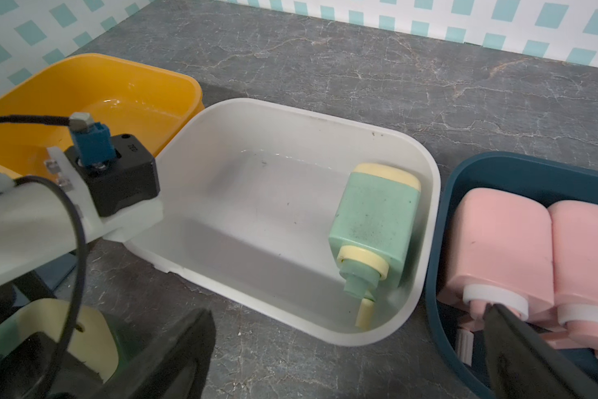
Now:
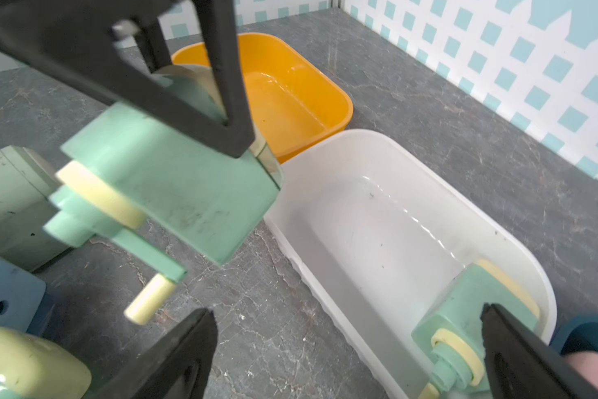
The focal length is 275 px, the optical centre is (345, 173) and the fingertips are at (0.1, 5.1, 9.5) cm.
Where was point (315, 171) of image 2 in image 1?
[192, 168]
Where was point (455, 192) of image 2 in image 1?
[327, 117]
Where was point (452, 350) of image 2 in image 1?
[353, 262]
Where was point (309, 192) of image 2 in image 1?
[196, 194]
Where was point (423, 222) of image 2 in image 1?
[317, 160]
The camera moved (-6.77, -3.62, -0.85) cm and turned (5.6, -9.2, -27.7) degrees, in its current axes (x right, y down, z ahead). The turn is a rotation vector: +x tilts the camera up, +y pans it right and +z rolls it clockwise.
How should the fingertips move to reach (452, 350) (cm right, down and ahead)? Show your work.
Match in image 1: (353, 262)
Lens distortion: small
Corrected for the turn = (353, 262) rotated by (-5.6, 9.2, 27.7) degrees = (346, 296)
Shift in x = 346 − 452 = -106 px
Pixels from centre = 346 − 345 = 1 px
Depth = (focal length × move right − pixels from centre × move ahead) ÷ shift = (275 × (-6.77) − 1 × (-0.85)) ÷ (-106) = (-1861.75 − (-0.85)) ÷ (-106) = -1860.9 ÷ (-106) = 17.6 cm
Right of the camera ≈ 6.8 cm
Down from the camera ≈ 10.7 cm
Offset = (right, down, depth) − fingertips = (6.8, 10.7, 17.6) − (0.1, 5.1, 9.5) = (6.7, 5.6, 8.1) cm
If I closed now, would that point be between the fingertips? no
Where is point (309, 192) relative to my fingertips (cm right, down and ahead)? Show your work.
Match in image 1: (196, 194)
Lens distortion: small
Corrected for the turn = (196, 194) rotated by (-5.6, 9.2, 27.7) degrees = (248, 161)
Shift in x = 248 − 309 = -61 px
Pixels from centre = 248 − 345 = -97 px
Depth = (focal length × move right − pixels from centre × move ahead) ÷ shift = (275 × (-6.77) − (-97) × (-0.85)) ÷ (-61) = (-1861.75 − 82.45) ÷ (-61) = -1944.2 ÷ (-61) = 31.9 cm
Right of the camera ≈ -4.3 cm
Down from the camera ≈ 2.1 cm
Offset = (right, down, depth) − fingertips = (-4.3, 2.1, 31.9) − (0.1, 5.1, 9.5) = (-4.4, -3.0, 22.4) cm
If I closed now, would that point be between the fingertips? no
